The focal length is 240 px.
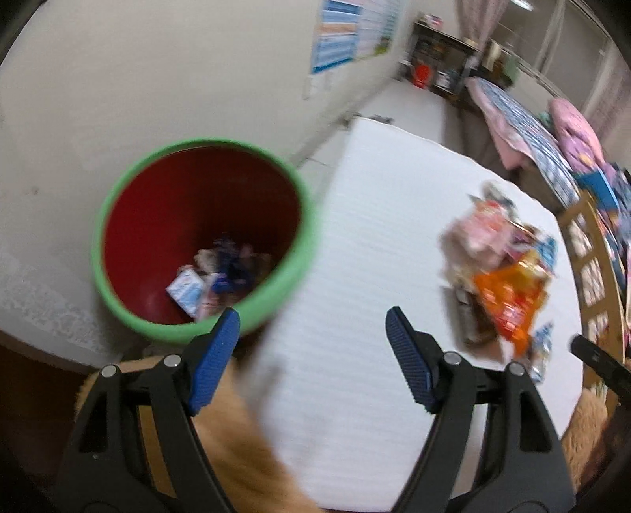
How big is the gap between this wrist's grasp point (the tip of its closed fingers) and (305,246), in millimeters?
75

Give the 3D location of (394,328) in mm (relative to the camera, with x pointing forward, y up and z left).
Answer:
(101, -36, -36)

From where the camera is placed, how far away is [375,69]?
122.6 cm

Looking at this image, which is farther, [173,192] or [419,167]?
[419,167]

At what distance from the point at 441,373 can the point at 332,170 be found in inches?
11.06

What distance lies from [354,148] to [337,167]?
0.06m

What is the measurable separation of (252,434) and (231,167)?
29.1 cm

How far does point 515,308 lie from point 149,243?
447mm

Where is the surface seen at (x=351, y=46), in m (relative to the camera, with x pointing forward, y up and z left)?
(0.766, 0.864, -0.159)

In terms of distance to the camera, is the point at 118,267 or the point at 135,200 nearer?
the point at 118,267

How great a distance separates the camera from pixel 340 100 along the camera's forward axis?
1.00 meters

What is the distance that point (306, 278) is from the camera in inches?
8.47

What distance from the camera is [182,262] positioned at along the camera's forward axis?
0.36 m

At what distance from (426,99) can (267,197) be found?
89.99 inches

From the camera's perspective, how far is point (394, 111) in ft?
4.72

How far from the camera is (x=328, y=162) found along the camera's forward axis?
3.297ft

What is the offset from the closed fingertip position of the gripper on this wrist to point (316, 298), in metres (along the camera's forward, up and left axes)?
(0.077, -0.008, -0.002)

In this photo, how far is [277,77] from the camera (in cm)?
52.3

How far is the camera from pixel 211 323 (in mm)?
153

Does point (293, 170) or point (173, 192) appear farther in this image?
point (173, 192)

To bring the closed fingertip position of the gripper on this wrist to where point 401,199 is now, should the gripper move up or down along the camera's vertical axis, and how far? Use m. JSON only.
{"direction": "up", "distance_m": 0.097}

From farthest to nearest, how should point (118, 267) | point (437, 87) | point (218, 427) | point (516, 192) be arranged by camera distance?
point (437, 87)
point (516, 192)
point (118, 267)
point (218, 427)

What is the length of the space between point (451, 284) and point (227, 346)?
0.766 ft

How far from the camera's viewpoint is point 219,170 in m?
0.29

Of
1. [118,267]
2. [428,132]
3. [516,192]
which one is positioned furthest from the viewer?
[428,132]

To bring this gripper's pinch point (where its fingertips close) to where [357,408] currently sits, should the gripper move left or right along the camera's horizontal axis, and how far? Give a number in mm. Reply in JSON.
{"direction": "right", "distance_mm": 35}

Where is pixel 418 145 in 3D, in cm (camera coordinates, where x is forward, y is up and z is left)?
(37.1, 18.1, -18.3)
